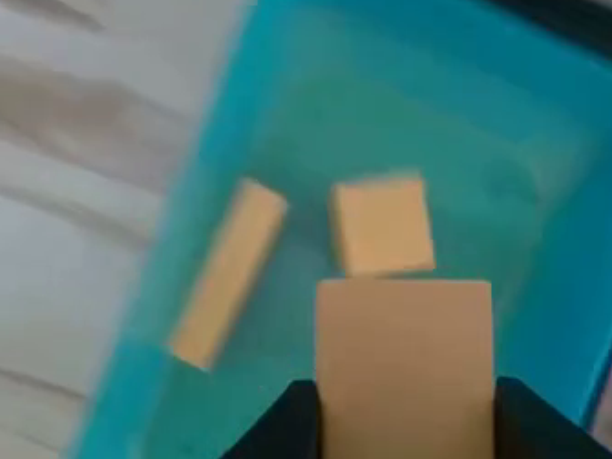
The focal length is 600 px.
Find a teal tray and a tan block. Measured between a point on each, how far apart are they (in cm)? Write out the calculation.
Teal tray: pixel (395, 77), depth: about 22.6 cm
Tan block: pixel (379, 205), depth: about 19.7 cm
Difference across the image: about 5.5 cm
Depth difference = 22.6 - 19.7 = 2.9 cm
Total distance = sqrt(difference across the image^2 + depth difference^2) = sqrt(5.5^2 + 2.9^2) = 6.2 cm
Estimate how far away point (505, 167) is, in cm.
23.1
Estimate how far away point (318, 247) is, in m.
0.226
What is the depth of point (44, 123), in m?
0.216
